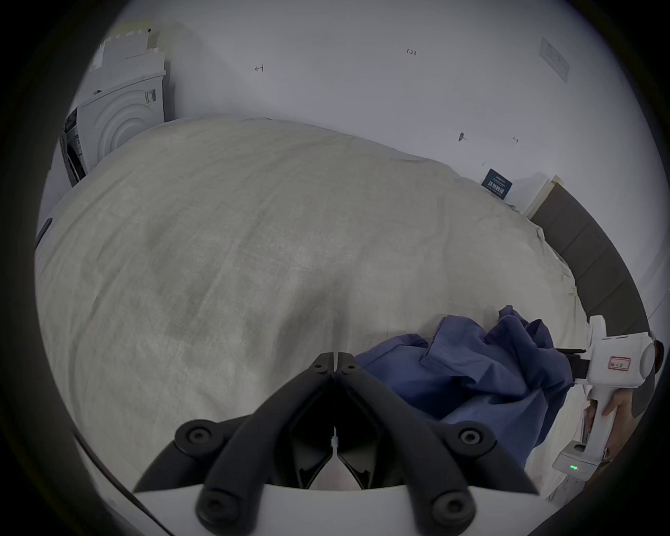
Query: In terms of distance to the camera, which is greater: the surface at [440, 216] or the surface at [348, 152]? Reply in plain English.
Result: My answer is the surface at [348, 152].
Query: In terms of distance to the camera, which is greater: the surface at [210, 154] or the surface at [287, 403]? Reply in plain English.
Result: My answer is the surface at [210, 154].
Query: In terms of distance to the camera, which is greater: the surface at [260, 360] or the surface at [412, 282]? Reply in plain English.
Result: My answer is the surface at [412, 282].
